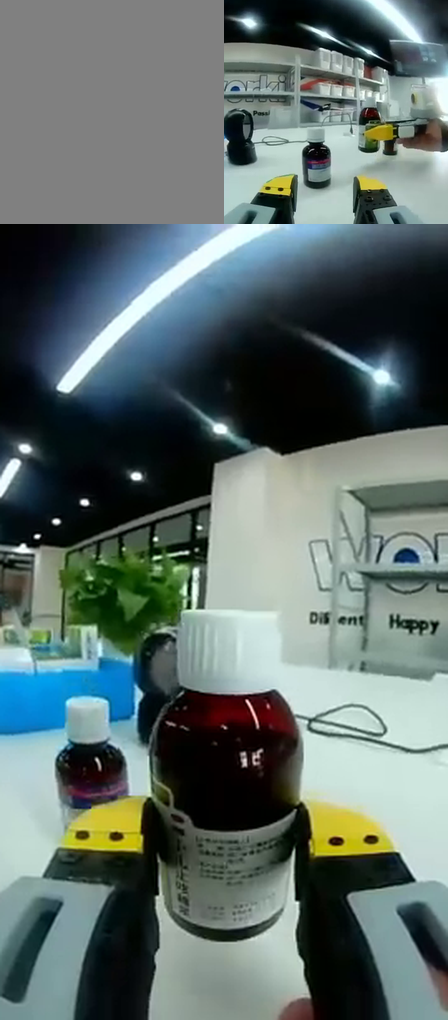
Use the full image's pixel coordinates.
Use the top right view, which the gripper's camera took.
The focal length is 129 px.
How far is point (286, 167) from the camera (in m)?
0.272
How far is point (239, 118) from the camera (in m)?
0.255
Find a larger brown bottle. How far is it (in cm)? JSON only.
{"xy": [369, 118], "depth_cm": 24.5}
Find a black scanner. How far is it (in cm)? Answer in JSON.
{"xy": [238, 137], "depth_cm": 25.7}
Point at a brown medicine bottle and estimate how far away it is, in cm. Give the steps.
Location: (316, 160)
Opposite edges: (302, 158), (330, 158)
Size in pixels = 330 − 302 = 28 px
True size ≈ 4.5 cm
Distance from the camera = focal length × true size ÷ size in pixels = 129 × 4.5 ÷ 28 = 20.7 cm
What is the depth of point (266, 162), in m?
0.298
